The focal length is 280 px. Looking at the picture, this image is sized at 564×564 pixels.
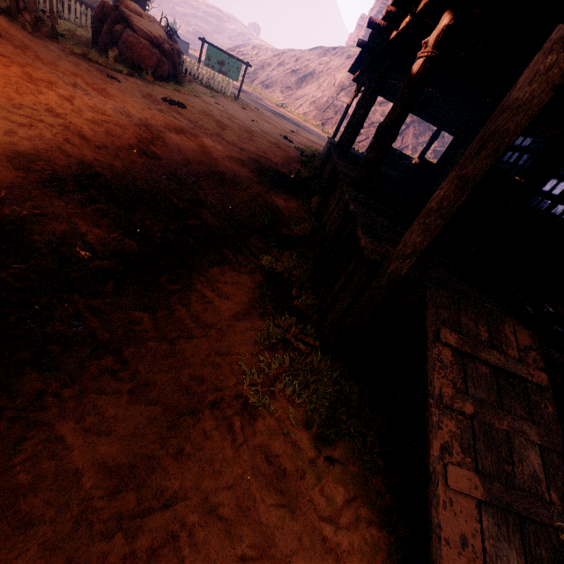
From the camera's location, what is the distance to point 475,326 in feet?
7.22

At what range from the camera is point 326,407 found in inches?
83.0

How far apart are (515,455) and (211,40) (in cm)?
10377

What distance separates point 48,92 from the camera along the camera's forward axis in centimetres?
508

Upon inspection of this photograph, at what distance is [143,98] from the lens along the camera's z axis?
26.0ft

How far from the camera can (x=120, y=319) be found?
1996mm

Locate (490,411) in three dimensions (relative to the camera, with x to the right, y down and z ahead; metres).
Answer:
(1.36, 0.84, 1.84)

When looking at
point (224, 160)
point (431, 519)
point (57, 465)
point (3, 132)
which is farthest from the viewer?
point (224, 160)

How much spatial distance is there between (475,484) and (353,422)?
28.2 inches

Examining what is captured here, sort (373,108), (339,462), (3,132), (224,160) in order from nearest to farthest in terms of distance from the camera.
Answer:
1. (339,462)
2. (3,132)
3. (224,160)
4. (373,108)

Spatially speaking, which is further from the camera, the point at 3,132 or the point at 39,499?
the point at 3,132

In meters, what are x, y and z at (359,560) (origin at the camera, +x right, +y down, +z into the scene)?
(0.40, 1.44, 1.45)

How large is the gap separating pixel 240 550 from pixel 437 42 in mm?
5403

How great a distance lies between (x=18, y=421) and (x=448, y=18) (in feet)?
18.4

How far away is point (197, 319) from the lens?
7.57 ft

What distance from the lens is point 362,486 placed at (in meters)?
1.76

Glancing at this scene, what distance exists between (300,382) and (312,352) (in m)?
0.45

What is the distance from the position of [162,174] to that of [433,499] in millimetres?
4745

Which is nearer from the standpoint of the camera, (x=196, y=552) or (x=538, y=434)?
(x=196, y=552)

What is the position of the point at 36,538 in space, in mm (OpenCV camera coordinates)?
(-944, 985, 1085)

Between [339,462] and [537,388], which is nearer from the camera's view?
[339,462]

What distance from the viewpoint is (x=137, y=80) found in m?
9.84

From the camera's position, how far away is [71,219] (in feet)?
8.61
